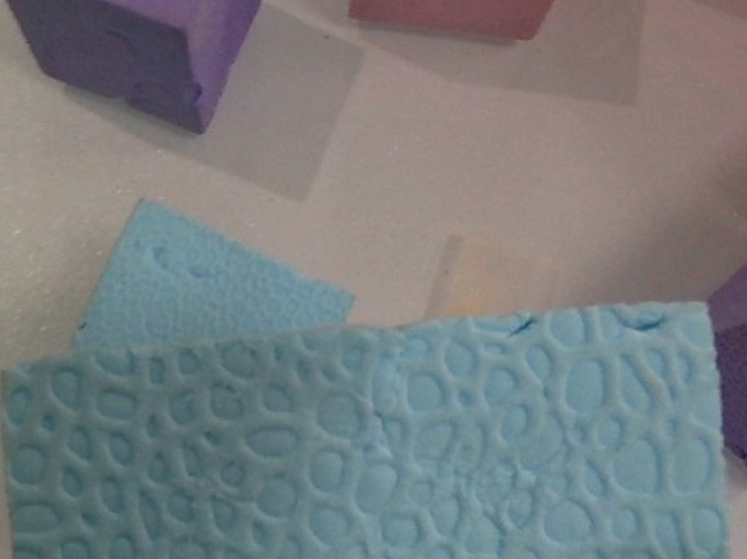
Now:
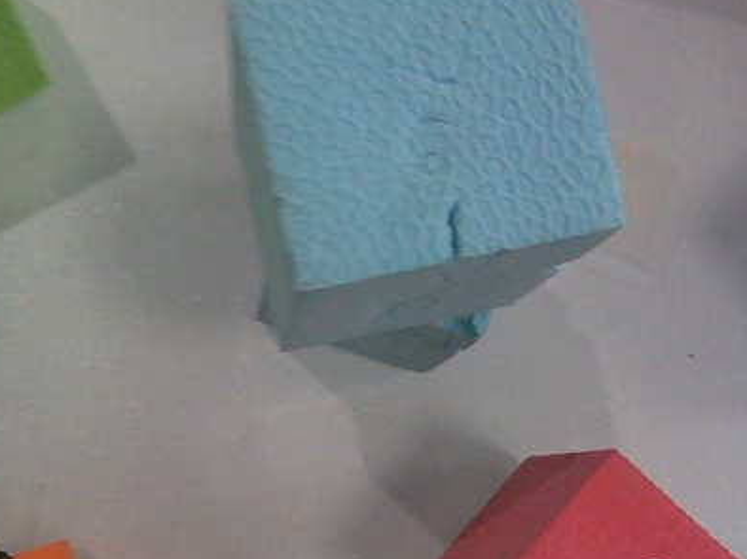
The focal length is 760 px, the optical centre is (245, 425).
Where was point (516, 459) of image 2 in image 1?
out of view
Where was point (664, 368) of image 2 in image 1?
hidden
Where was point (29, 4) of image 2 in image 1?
out of view
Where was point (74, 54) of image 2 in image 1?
out of view
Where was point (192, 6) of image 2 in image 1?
[16, 133]
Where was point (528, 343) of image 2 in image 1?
hidden
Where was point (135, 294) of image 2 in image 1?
out of view
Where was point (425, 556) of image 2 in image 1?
out of view
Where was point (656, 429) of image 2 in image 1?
hidden
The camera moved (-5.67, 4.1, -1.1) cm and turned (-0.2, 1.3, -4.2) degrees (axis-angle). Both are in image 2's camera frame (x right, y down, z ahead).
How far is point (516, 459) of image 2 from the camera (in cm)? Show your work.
In image 1: out of view, so can't triangulate
Depth ≈ 24.2 cm
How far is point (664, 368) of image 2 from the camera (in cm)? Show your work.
In image 1: hidden, so can't triangulate
Depth ≈ 24.7 cm
